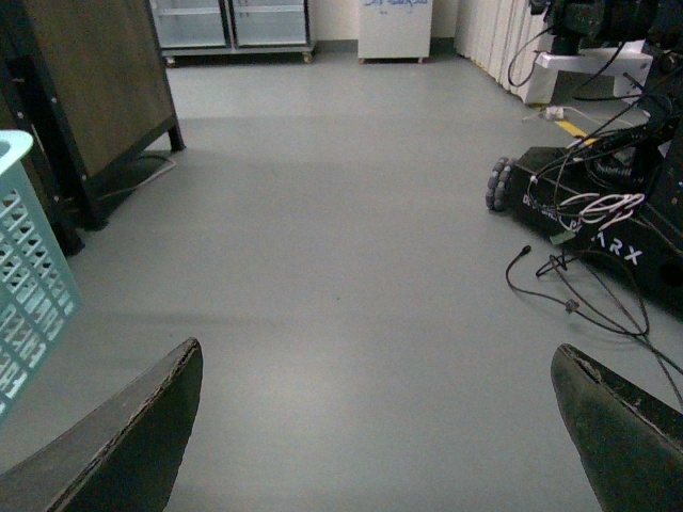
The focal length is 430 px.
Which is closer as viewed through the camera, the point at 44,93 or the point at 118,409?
the point at 118,409

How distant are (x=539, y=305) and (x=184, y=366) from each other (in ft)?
3.051

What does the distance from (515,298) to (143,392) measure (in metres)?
0.940

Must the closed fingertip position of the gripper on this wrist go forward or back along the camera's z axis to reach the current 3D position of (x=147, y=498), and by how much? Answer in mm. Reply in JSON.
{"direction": "back", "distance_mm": 23}

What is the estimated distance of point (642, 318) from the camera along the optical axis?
841 millimetres

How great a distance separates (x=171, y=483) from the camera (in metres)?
0.086

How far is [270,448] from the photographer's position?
0.650m

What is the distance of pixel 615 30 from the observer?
0.765m

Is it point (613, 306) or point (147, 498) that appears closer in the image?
point (147, 498)

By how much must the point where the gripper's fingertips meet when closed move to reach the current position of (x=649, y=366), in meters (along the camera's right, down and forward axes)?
(0.535, 0.164, 0.643)

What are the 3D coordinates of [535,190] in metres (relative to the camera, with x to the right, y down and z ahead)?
(0.479, -0.176, 1.049)

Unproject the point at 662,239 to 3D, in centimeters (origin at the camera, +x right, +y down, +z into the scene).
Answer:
(60.2, -4.1, 79.1)

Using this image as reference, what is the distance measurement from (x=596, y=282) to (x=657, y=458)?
1027 millimetres

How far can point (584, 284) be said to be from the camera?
3.119ft

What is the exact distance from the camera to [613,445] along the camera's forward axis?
80mm

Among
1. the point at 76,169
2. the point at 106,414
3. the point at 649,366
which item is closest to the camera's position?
the point at 106,414

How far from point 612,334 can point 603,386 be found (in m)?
0.883

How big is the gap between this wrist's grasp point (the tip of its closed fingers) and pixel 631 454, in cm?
5.2

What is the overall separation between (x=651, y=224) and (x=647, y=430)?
3.018 ft

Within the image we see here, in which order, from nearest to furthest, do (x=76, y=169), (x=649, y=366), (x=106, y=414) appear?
1. (x=106, y=414)
2. (x=649, y=366)
3. (x=76, y=169)

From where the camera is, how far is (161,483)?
0.269 feet

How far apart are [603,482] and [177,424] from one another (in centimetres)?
8.6

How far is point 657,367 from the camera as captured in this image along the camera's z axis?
2.426 feet

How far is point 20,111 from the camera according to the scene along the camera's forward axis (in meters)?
0.969

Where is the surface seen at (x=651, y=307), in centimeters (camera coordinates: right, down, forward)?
(64.3, 9.7, 87.4)

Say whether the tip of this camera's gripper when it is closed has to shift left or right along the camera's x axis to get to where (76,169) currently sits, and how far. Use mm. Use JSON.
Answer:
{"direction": "left", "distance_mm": 707}
